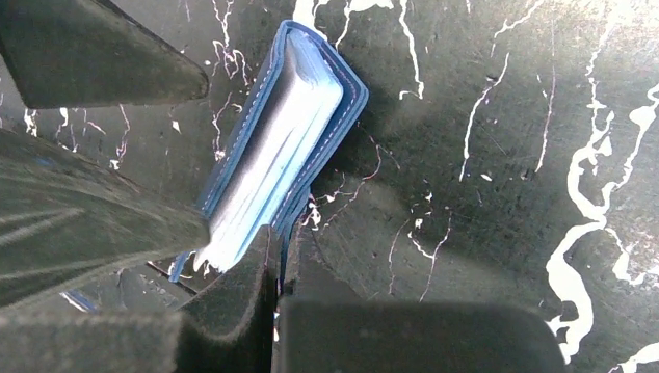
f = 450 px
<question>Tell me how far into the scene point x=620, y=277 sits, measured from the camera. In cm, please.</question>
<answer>17.9 centimetres.</answer>
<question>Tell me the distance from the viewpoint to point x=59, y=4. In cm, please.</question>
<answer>15.6 centimetres.</answer>
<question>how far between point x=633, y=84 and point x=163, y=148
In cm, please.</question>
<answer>22.9 centimetres.</answer>
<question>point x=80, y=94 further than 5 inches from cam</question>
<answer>Yes.</answer>
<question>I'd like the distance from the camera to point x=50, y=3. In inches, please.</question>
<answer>6.1 inches.</answer>
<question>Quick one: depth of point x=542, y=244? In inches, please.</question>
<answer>7.4 inches.</answer>
